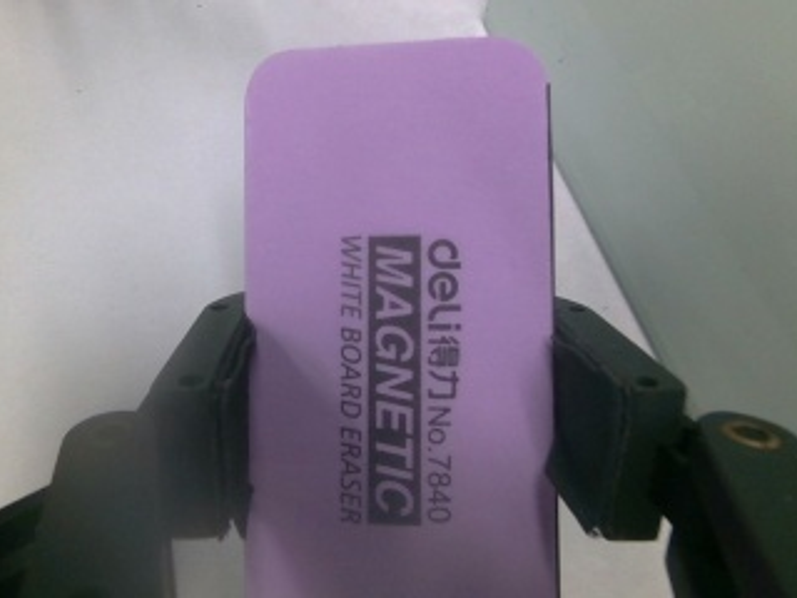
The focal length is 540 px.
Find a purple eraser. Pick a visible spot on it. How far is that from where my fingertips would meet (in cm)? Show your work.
Where the fingertips would meet: pixel (385, 340), depth ≈ 11.2 cm
Purple eraser: pixel (399, 210), depth ≈ 8.8 cm
Ahead = object depth - fingertip depth = 8.8 - 11.2 = -2.4 cm
Right of the fingertips ≈ 0.0 cm
Down from the fingertips ≈ -2.3 cm
Straight-line distance = sqrt(ahead^2 + right^2 + down^2) = sqrt((-2.4)^2 + 0.0^2 + (-2.3)^2) = 3.3 cm
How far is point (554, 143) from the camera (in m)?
0.164
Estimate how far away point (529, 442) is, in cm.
8.5
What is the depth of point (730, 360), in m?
0.124
